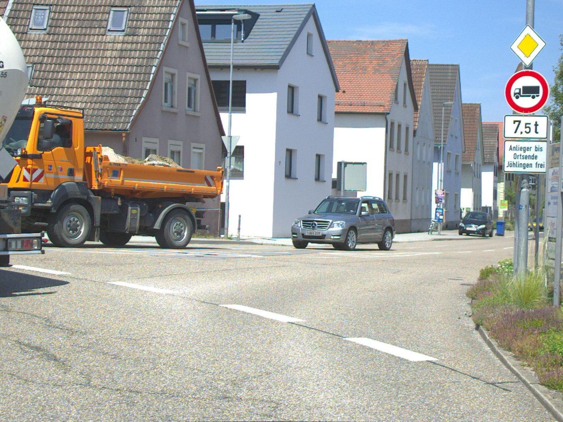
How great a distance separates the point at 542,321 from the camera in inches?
470

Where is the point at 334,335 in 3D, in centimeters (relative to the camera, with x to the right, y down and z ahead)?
(54, 125, 1217)

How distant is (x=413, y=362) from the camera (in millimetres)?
10353

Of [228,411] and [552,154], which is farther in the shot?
[552,154]

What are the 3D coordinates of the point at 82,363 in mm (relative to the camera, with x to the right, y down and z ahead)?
(-1648, 1256, 9967)

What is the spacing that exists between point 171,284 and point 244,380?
7544 millimetres

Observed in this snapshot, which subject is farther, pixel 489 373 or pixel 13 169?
pixel 13 169

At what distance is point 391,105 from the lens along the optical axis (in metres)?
67.1

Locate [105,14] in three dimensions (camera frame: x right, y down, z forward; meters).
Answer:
(-5.93, -6.59, 40.52)

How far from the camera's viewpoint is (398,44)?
70405 millimetres

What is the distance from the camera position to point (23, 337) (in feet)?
37.2

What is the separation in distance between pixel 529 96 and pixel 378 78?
5303 centimetres

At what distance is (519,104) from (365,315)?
3942 millimetres

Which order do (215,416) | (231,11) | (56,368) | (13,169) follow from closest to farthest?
(215,416), (56,368), (13,169), (231,11)

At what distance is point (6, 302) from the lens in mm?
14200

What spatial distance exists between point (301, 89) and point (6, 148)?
37818mm

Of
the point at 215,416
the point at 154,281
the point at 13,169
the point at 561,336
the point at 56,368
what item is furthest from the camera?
the point at 154,281

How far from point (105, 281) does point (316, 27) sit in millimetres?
36488

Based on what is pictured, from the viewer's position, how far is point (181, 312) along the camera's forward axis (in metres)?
13.6

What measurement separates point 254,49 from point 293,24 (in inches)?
105

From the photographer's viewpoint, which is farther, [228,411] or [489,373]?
[489,373]

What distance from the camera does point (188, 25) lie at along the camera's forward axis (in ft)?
133

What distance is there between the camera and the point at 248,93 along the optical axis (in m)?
54.7
